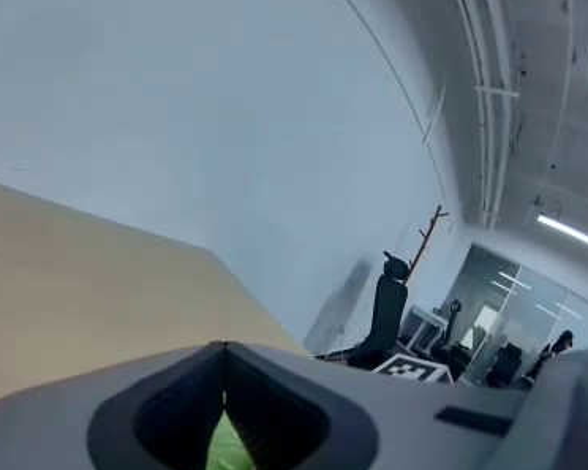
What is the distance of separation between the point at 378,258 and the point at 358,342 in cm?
109.8

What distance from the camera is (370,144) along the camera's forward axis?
1382 millimetres

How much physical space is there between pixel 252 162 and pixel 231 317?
0.589 metres

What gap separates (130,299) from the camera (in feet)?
1.127

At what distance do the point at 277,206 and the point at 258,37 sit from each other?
677mm

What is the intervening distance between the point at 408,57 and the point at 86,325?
6.838 ft

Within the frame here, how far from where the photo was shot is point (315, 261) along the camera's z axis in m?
1.407

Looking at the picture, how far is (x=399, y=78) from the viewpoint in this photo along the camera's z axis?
4.573 ft

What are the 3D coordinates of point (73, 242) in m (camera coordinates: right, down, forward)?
(-0.452, 0.023, 0.359)

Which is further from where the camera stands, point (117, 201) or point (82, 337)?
point (117, 201)

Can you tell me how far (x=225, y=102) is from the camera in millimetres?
713

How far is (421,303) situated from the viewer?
3.913m

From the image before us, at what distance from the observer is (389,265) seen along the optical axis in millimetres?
1656

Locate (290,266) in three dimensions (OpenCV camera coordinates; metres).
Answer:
(-0.018, 0.165, 1.265)

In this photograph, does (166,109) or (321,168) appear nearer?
(166,109)

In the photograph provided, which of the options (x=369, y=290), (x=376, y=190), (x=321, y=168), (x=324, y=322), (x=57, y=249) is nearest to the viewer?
(x=57, y=249)

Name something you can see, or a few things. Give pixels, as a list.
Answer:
- vegetable (225, 458)

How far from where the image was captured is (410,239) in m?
2.402
